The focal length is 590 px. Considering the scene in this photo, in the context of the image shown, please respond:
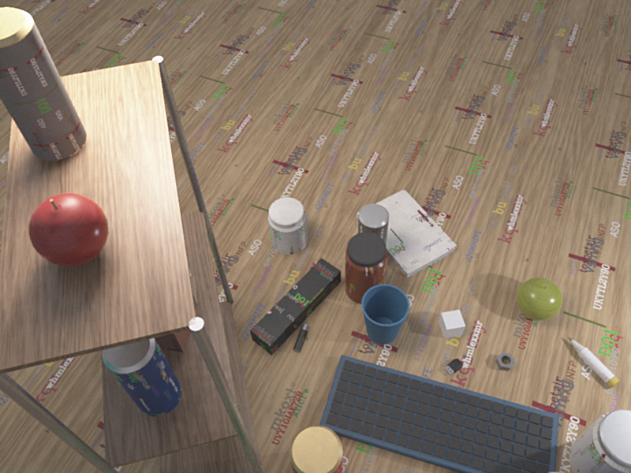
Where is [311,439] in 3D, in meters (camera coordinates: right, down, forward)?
(-0.005, 0.284, 0.825)

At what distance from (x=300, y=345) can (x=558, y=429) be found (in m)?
0.430

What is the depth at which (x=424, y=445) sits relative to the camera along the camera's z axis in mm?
906

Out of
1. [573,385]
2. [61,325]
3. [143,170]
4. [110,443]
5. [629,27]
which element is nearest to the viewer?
[61,325]

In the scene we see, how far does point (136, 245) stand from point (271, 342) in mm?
525

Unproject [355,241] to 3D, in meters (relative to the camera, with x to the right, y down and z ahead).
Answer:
(0.067, 0.009, 0.989)

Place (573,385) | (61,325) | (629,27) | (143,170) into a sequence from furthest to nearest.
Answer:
(629,27) > (573,385) > (143,170) > (61,325)

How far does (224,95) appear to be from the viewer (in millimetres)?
1423

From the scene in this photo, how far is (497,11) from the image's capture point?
1588 mm

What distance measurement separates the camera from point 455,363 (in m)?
0.991

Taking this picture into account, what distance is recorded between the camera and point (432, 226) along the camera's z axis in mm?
1155

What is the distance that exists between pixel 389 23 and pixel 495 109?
0.409 m

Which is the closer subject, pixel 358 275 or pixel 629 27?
pixel 358 275

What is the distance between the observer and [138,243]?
1.653ft

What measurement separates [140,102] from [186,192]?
0.643 metres

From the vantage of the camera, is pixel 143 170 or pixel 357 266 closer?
pixel 143 170

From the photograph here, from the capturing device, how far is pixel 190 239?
2.740 ft

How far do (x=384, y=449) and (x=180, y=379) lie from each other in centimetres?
37.6

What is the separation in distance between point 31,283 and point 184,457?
0.531m

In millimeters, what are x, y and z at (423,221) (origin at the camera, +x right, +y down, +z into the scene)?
(214, -29, 1163)

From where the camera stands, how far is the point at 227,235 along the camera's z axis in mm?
1176

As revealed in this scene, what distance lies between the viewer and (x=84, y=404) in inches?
38.61

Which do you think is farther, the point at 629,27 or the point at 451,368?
the point at 629,27
